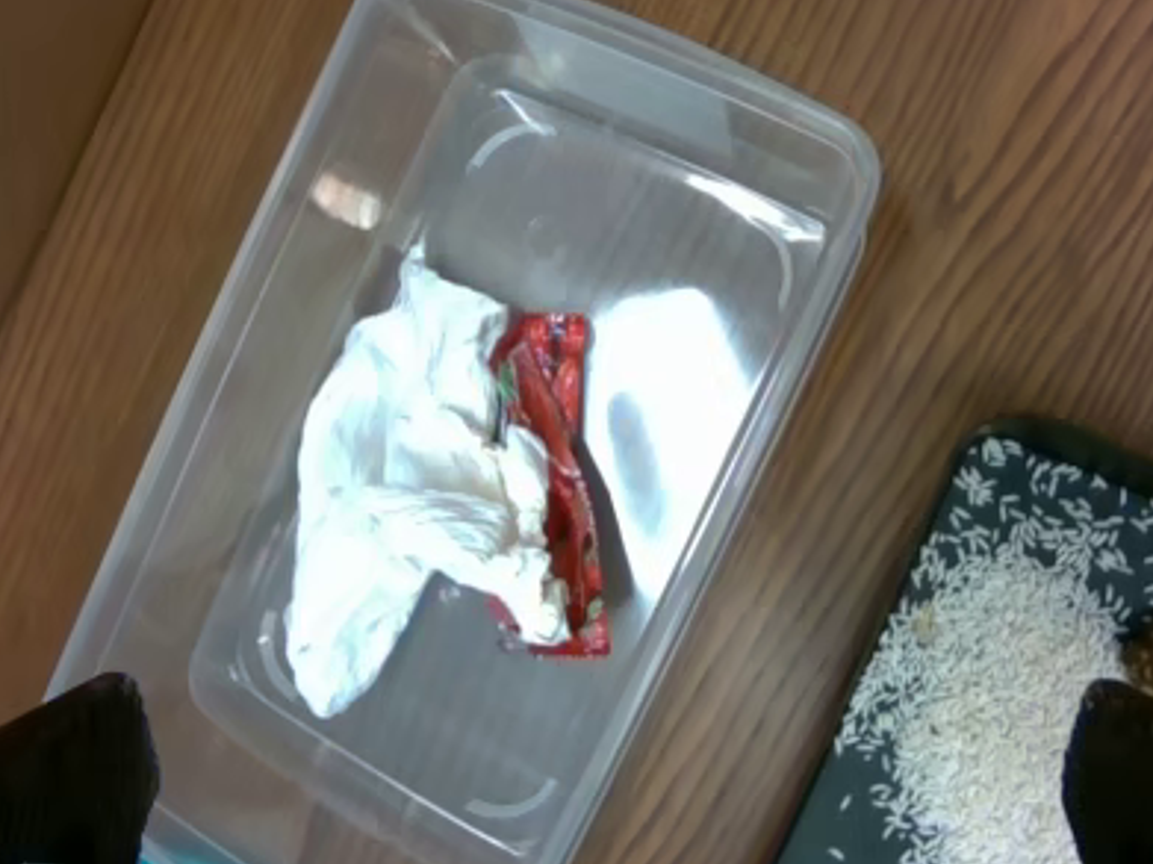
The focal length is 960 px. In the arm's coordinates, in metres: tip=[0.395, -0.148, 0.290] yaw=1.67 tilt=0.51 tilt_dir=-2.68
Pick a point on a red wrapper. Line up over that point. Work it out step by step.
Red wrapper: at (538, 358)
Spot straight below the gripper: (751, 499)
Gap right in the image ≈ -0.085 m
Gap up in the image ≈ 0.057 m
Image right, in the arm's axes = (cos(yaw), sin(yaw)) = (cos(1.67), sin(1.67)) = (-0.099, 0.995)
Image up, in the arm's axes = (-sin(yaw), cos(yaw)) = (-0.995, -0.099)
Move = gap right × image right + gap up × image up = -0.085 × (-0.099, 0.995) + 0.057 × (-0.995, -0.099) = (-0.048, -0.090) m
Target = tip + move = (0.395, -0.148) + (-0.048, -0.090) = (0.347, -0.238) m
Length of the move = √((-0.048)² + (-0.090)²) = 0.102 m
Lined up already (within 0.02 m)? 0.102 ≥ 0.02, so no
